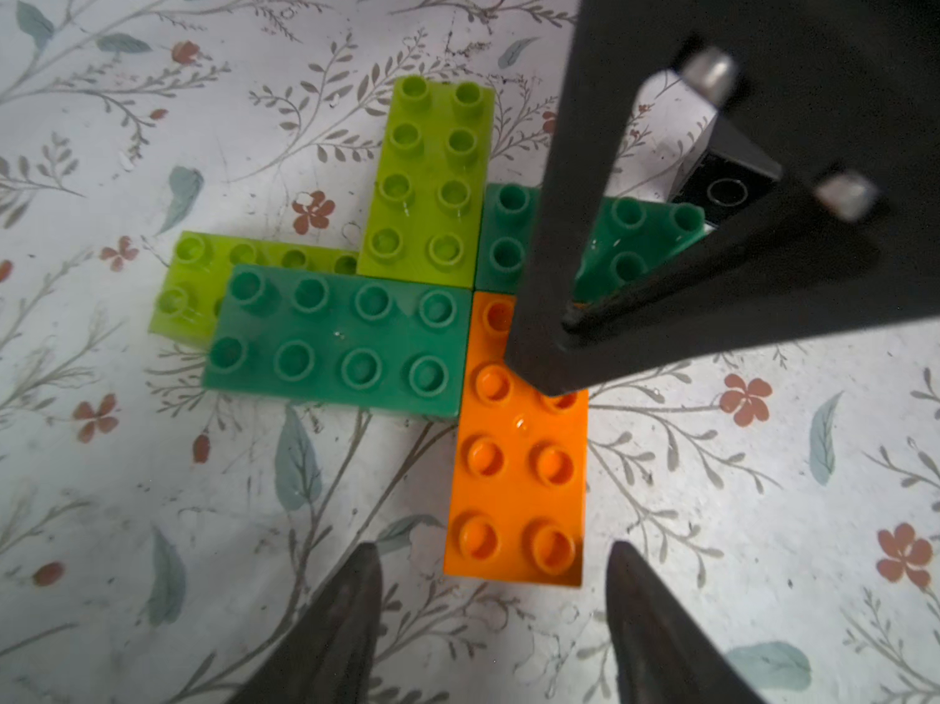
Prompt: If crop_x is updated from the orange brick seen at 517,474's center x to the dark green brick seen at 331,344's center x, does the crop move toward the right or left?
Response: left

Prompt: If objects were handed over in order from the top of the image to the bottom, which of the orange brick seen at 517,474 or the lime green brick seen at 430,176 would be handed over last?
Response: the orange brick

